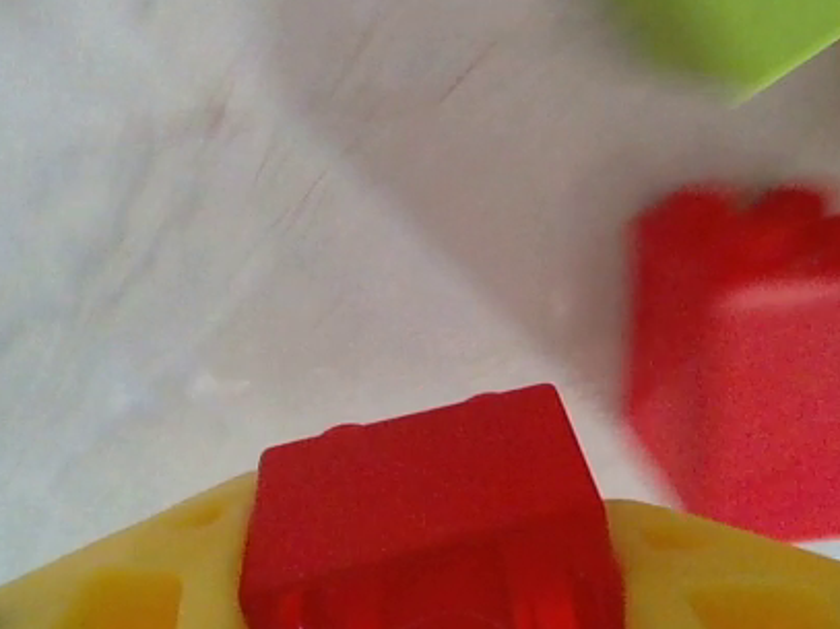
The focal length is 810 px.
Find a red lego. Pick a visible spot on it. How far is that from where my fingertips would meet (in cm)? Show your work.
Where the fingertips would meet: pixel (451, 533), depth ~ 9.3 cm
Red lego: pixel (432, 553), depth ~ 6.8 cm
Forward = object depth - fingertip depth = 6.8 - 9.3 = -2.5 cm
Right of the fingertips ~ -0.2 cm
Down from the fingertips ~ -0.8 cm
Total distance = sqrt(forward**2 + right**2 + down**2) = sqrt((-2.5)**2 + (-0.2)**2 + (-0.8)**2) = 2.6 cm
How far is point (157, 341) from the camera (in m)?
0.121
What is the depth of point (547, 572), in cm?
6.9
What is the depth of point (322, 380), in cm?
12.6
